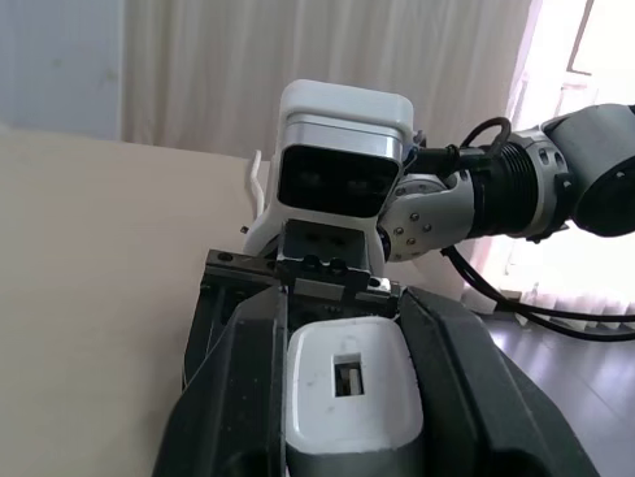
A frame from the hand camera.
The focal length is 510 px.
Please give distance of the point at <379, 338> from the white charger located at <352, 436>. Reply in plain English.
I'd say 2.2 centimetres.
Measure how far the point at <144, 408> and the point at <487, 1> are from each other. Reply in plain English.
The distance is about 142.8 centimetres.
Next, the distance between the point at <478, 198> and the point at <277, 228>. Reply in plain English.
That's roughly 13.3 centimetres.
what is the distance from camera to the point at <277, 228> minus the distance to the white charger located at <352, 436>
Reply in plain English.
Around 13.7 centimetres deeper.
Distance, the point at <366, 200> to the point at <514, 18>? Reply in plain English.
138.2 centimetres or so.
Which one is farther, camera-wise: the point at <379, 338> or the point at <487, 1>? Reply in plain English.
The point at <487, 1> sits farther back.
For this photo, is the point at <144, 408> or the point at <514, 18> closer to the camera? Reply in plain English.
The point at <144, 408> is closer.
